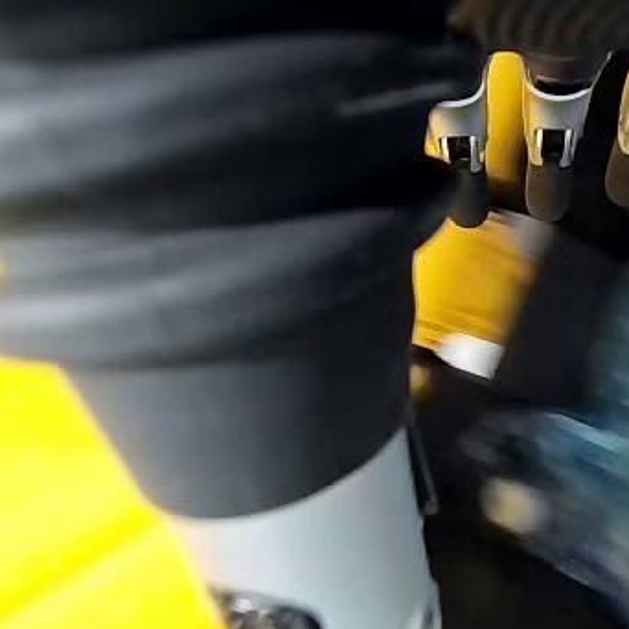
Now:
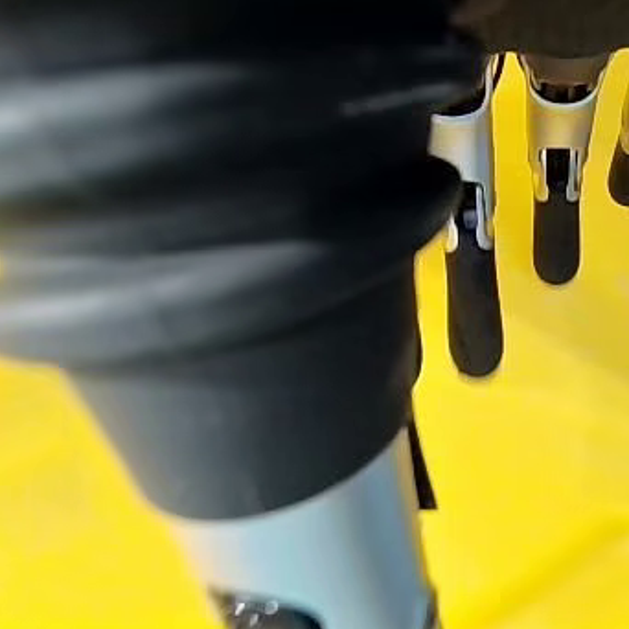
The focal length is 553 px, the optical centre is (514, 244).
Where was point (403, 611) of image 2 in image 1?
on the gripper
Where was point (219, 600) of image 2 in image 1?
on the gripper
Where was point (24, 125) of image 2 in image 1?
on the gripper
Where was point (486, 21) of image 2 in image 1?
on the gripper
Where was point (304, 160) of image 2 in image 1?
on the gripper
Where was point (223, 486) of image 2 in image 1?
on the gripper
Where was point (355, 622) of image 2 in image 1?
on the gripper
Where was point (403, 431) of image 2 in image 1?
on the gripper
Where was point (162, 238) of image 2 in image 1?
on the gripper
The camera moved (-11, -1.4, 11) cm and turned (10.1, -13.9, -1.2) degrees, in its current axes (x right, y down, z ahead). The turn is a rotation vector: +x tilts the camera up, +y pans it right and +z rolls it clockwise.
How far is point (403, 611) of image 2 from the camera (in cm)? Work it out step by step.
In image 1: it moves with the camera, so can't triangulate
Depth ~ 7.1 cm
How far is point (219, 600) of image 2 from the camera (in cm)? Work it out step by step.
In image 1: it moves with the camera, so can't triangulate
Depth ~ 6.1 cm
